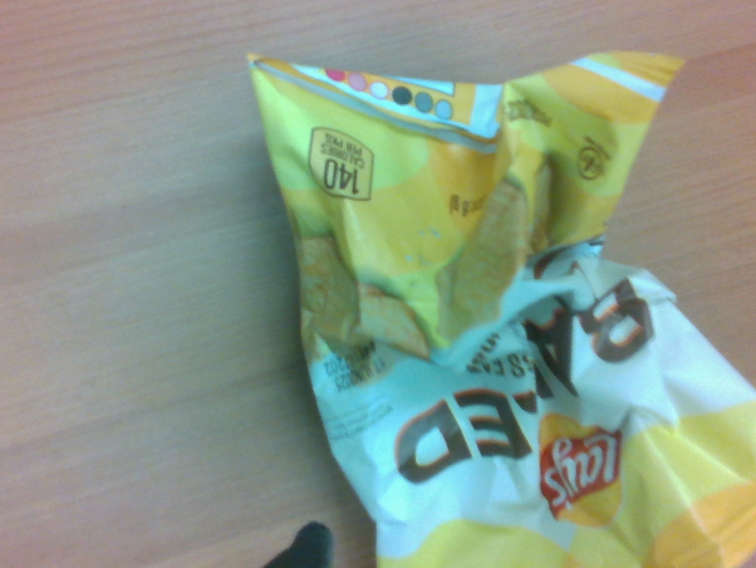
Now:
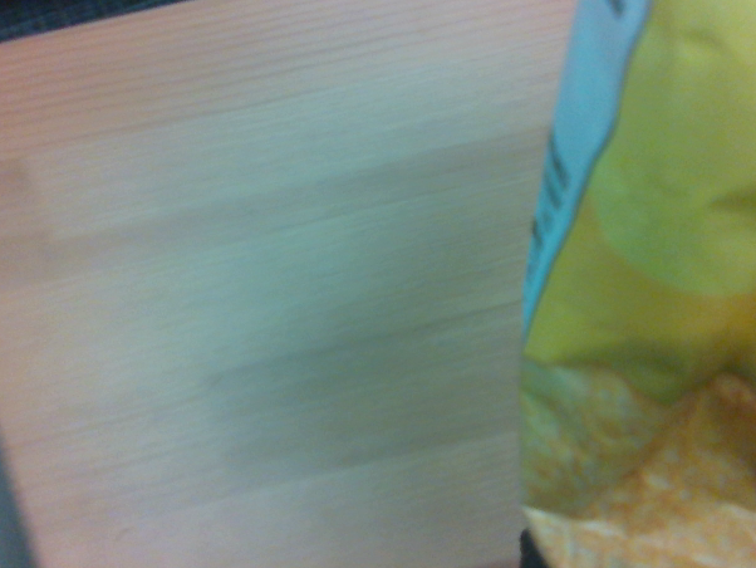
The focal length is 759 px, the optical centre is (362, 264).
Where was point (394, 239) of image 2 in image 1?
[166, 294]
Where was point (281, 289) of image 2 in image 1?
[31, 357]
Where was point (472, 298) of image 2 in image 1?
[259, 357]
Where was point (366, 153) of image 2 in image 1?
[127, 195]
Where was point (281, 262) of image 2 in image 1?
[29, 325]
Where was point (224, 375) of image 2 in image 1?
out of view
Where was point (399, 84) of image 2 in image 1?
[165, 112]
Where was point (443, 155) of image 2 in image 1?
[222, 194]
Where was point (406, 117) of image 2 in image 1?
[174, 151]
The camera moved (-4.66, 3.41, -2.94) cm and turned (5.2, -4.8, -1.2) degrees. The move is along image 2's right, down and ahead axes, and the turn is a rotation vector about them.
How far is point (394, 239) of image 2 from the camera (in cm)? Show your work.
Match in image 1: (166, 294)
Lens distortion: small
With the camera's turn undone = (166, 294) rotated by (-5.2, 4.8, 1.2) degrees = (230, 359)
Parallax in x = 230 − 394 = -164 px
Pixels from centre = 230 − 362 = -132 px
Depth = (focal length × move right − pixels from centre × move ahead) ÷ parallax = (759 × (-4.66) − (-132) × (-2.94)) ÷ (-164) = (-3536.94 − 388.08) ÷ (-164) = -3925.02 ÷ (-164) = 23.9 cm
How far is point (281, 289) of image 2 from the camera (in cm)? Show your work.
Match in image 1: (31, 357)
Lens distortion: small
With the camera's turn undone = (31, 357) rotated by (-5.2, 4.8, 1.2) degrees = (97, 418)
Parallax in x = 97 − 281 = -184 px
Pixels from centre = 97 − 362 = -265 px
Depth = (focal length × move right − pixels from centre × move ahead) ÷ parallax = (759 × (-4.66) − (-265) × (-2.94)) ÷ (-184) = (-3536.94 − 779.1) ÷ (-184) = -4316.04 ÷ (-184) = 23.5 cm
